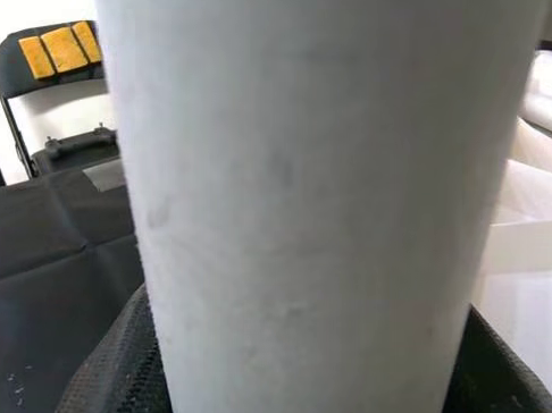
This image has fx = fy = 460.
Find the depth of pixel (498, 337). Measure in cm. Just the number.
7.0

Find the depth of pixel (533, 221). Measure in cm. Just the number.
28.7

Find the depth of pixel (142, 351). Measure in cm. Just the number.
6.2

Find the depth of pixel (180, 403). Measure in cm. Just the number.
6.0

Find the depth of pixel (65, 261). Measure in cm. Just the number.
36.4

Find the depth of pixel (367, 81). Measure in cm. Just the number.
4.6

